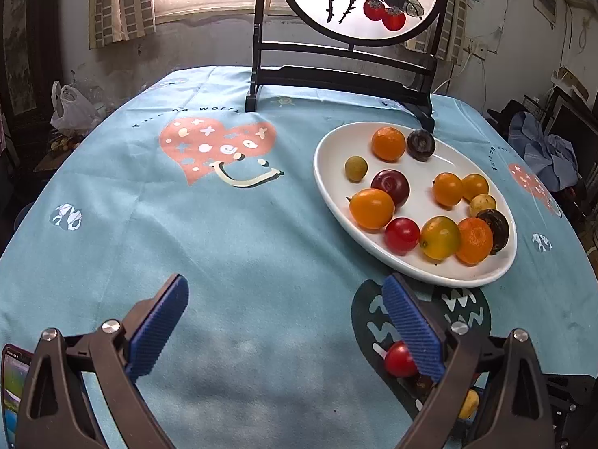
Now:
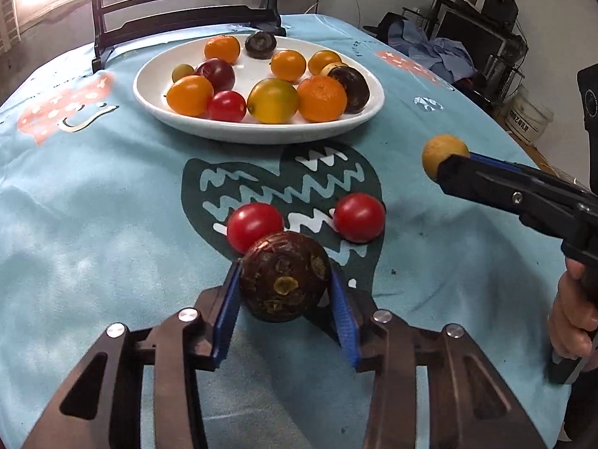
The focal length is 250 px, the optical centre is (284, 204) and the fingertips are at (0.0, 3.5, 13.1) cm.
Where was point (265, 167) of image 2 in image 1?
[420, 300]
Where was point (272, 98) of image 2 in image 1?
[442, 239]
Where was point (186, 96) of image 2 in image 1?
[371, 212]
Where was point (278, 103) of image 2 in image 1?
[445, 245]
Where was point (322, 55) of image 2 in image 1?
[474, 180]
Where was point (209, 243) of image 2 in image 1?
[367, 360]
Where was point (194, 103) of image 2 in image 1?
[377, 221]
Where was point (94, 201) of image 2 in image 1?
[264, 287]
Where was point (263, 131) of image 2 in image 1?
[431, 275]
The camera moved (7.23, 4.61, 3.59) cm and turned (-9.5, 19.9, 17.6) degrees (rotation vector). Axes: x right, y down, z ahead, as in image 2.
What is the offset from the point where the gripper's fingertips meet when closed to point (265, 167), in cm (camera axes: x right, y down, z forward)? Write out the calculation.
In image 1: (420, 300)
Lens distortion: too large to triangulate
Estimated depth: about 17.5 cm
Right of the camera = (x - centre x) * depth / focal length = (265 - 284) * 17.5 / 250 = -1.3 cm
Down from the camera = (y - centre y) * depth / focal length = (167 - 204) * 17.5 / 250 = -2.6 cm
From the fingertips = (right, down, depth) - fingertips = (-1.3, -2.6, 17.5) - (0.0, 3.5, 13.1) = (-1.3, -6.1, 4.4) cm
Between the fingers? no
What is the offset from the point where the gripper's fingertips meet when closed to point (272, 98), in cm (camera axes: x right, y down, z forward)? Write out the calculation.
In image 1: (442, 239)
Lens distortion: too large to triangulate
Estimated depth: about 17.4 cm
Right of the camera: about -0.9 cm
Down from the camera: about -7.9 cm
From the fingertips = (right, down, depth) - fingertips = (-0.9, -7.9, 17.4) - (0.0, 3.5, 13.1) = (-0.9, -11.4, 4.3) cm
Between the fingers? no
